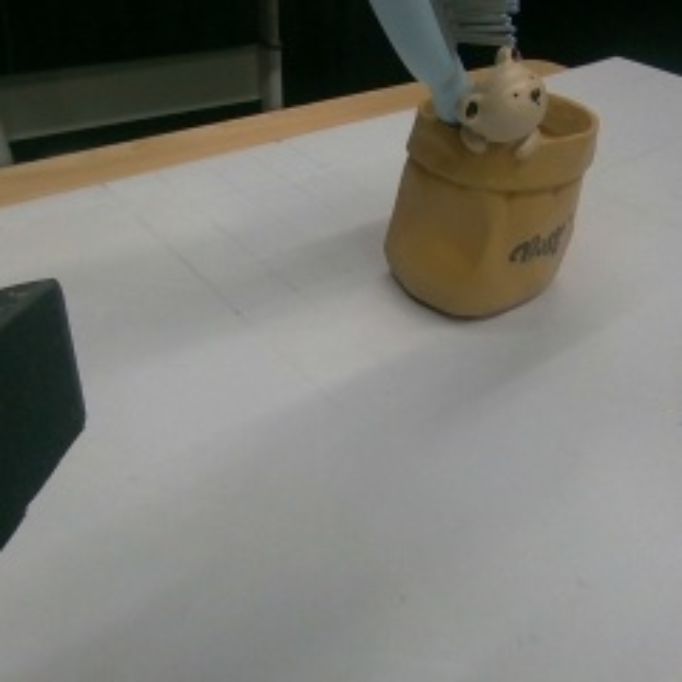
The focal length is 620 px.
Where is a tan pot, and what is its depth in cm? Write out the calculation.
Pixel: (478, 234)
Edge pixels: (402, 180), (573, 222)
Size in pixels = sqrt((573 - 402)**2 + (222 - 180)**2) = 176 px
Real size ~ 7.5 cm
Depth = focal length * real size / size in pixels = 620 * 7.5 / 176 = 26.4 cm
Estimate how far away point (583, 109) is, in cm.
26.0
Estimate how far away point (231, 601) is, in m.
0.166
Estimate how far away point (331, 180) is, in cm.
37.3
